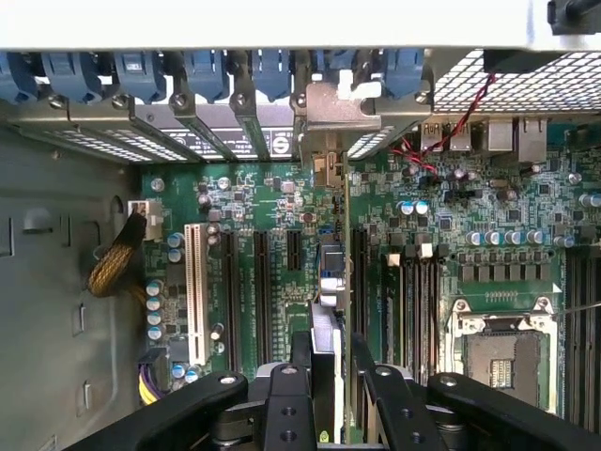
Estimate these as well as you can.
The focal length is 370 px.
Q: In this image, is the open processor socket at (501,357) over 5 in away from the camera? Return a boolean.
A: true
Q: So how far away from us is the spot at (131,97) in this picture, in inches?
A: 4.9 in or so.
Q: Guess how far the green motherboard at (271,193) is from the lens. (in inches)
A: The camera is 9.3 in from the green motherboard at (271,193).
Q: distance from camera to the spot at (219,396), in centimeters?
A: 9.3 cm, roughly.
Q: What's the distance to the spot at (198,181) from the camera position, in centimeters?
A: Estimated at 23.4 cm.
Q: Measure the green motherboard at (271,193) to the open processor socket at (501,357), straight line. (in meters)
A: Looks like 0.186 m.
